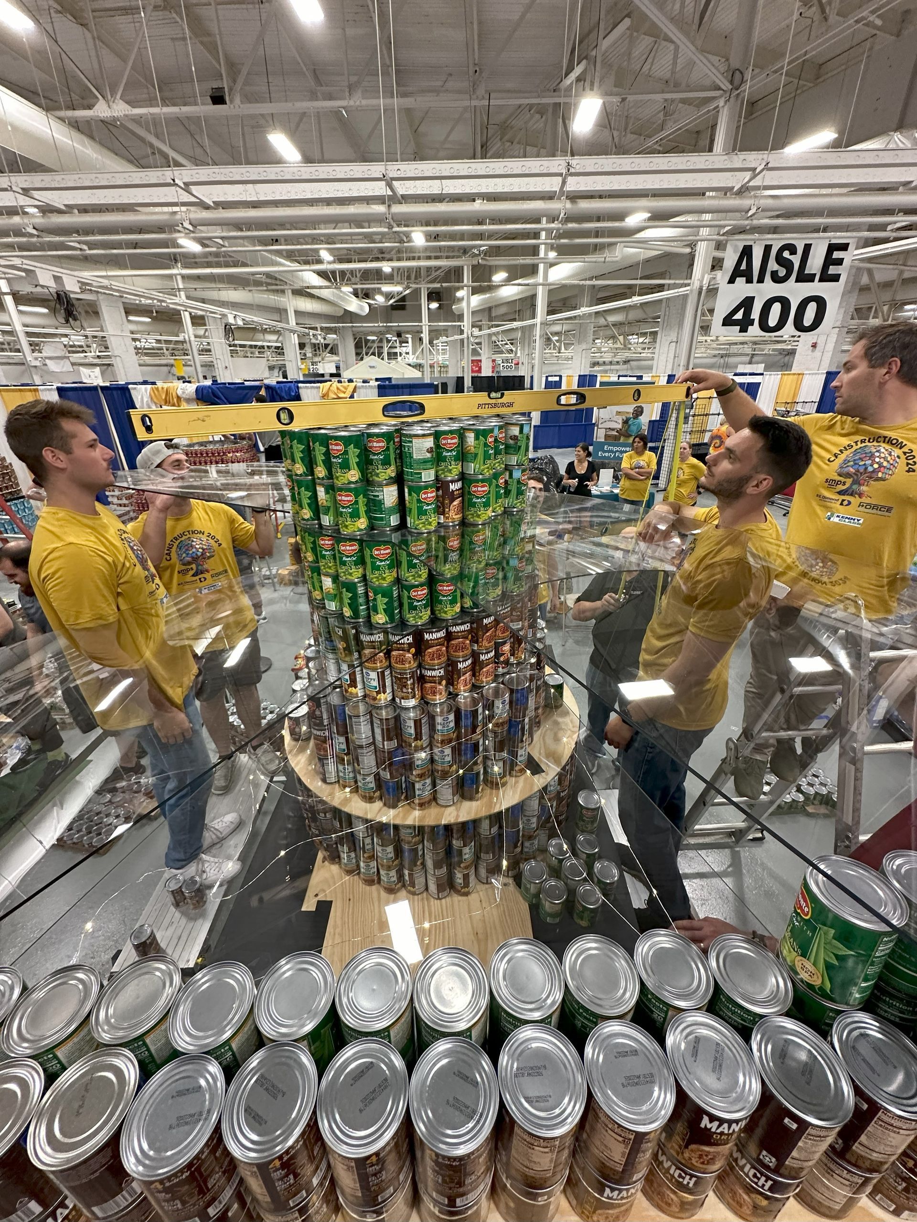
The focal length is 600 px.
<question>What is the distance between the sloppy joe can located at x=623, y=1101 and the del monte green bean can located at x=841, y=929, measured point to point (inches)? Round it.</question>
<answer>About 7 in</answer>
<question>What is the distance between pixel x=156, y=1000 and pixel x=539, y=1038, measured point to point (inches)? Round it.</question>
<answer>About 11 in</answer>
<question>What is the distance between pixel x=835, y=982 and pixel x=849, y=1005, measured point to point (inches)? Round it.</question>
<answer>About 1 in</answer>
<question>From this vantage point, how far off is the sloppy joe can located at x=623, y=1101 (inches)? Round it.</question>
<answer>About 15 in</answer>
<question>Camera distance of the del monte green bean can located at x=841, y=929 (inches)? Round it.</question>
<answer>About 16 in</answer>
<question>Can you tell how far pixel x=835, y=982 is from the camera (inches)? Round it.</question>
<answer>About 16 in</answer>
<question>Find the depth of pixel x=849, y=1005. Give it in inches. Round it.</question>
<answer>About 17 in</answer>
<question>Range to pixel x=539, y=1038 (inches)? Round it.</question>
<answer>About 16 in</answer>
